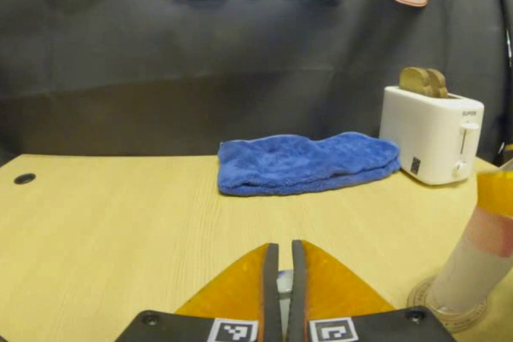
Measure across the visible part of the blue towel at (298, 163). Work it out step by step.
Physical size ≈ 32.8 cm
Edge pixels: (219, 167), (398, 160)
Size in the image = sqrt((398 - 219)^2 + (167 - 160)^2) = 179 px
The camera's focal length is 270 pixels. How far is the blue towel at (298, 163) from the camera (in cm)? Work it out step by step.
Distance = focal length * physical size / size in the image = 270 * 32.8 / 179 = 49.5 cm
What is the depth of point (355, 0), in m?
0.529
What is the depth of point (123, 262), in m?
0.233
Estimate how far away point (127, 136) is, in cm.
52.3
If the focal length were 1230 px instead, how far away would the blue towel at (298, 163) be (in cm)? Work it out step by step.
Distance = focal length * physical size / size in the image = 1230 * 32.8 / 179 = 225.4 cm
